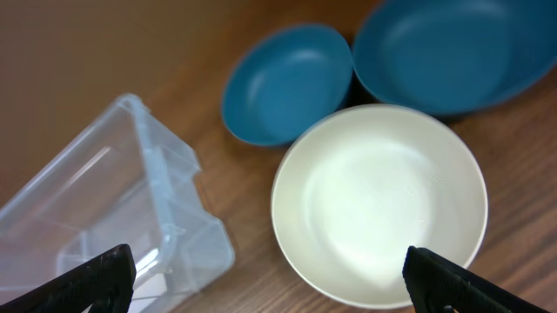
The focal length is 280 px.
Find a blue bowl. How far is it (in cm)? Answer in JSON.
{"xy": [289, 83], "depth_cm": 44.3}
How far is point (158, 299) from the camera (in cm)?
33.5
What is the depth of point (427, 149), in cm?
29.8
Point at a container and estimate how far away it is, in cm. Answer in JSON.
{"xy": [110, 196], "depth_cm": 50.5}
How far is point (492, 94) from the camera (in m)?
0.298
